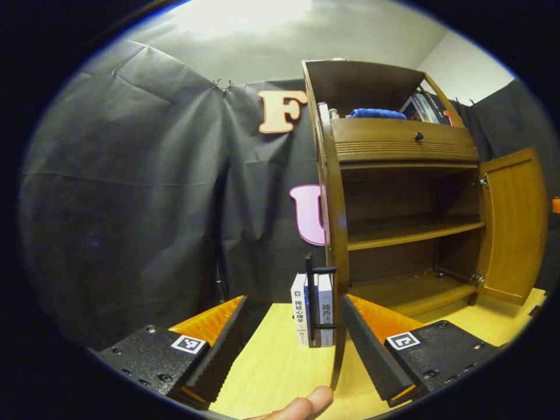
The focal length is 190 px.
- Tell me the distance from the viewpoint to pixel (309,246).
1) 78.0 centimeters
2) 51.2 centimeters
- 1)
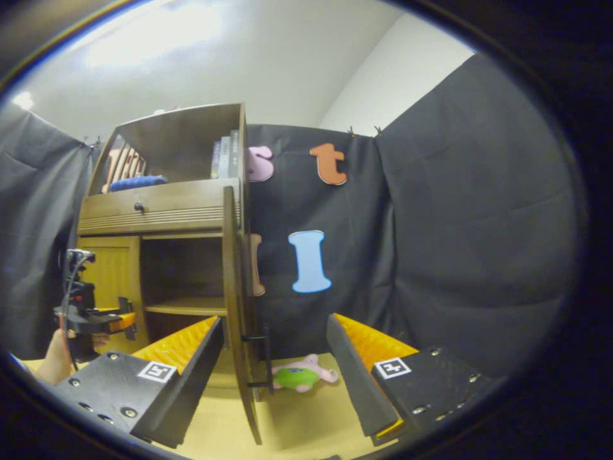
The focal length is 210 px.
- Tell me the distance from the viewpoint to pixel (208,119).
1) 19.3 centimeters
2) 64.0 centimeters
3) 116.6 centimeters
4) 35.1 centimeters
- 2)
